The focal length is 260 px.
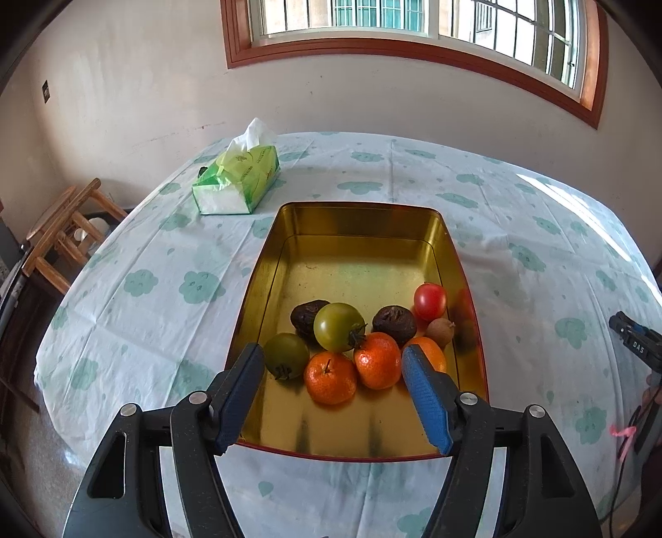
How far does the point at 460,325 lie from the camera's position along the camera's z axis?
194mm

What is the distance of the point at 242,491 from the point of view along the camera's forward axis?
133 millimetres

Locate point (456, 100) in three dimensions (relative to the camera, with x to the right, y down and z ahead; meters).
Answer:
(0.435, -0.631, 0.648)

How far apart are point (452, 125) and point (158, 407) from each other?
3.470ft

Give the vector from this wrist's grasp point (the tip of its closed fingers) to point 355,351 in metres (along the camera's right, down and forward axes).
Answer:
(0.017, 0.015, 0.045)

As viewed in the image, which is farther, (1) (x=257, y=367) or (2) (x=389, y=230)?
(2) (x=389, y=230)

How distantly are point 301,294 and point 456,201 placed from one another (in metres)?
0.284

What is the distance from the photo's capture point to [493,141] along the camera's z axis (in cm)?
71.2

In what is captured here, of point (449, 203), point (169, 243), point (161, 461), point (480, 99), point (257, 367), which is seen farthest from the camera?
point (480, 99)

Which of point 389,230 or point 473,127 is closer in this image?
point 389,230

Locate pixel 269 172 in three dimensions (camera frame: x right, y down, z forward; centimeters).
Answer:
(-9.5, -16.3, 35.2)

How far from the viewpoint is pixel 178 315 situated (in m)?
0.234

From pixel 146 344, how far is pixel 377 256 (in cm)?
27.3

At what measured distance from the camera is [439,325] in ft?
0.650

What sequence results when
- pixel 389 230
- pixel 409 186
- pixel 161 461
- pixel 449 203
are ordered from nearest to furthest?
pixel 161 461
pixel 389 230
pixel 449 203
pixel 409 186

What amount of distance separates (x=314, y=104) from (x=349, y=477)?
3.324 ft

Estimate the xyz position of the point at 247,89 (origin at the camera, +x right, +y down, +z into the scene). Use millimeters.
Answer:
(-329, -743, 743)

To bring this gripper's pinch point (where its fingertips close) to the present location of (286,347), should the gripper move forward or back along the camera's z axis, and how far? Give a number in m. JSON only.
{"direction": "forward", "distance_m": 0.048}

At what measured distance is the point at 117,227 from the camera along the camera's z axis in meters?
0.351

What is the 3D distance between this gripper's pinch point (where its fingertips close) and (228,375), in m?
0.059

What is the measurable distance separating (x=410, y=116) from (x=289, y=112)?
45.3 centimetres

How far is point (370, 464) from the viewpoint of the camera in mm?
149

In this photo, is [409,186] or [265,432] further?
[409,186]

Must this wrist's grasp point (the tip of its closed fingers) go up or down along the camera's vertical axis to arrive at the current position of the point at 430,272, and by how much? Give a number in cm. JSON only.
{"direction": "up", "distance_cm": 4.3}

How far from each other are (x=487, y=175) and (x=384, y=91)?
1.755ft

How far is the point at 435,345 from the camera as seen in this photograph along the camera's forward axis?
17.9 centimetres

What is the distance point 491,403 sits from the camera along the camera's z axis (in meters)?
0.168
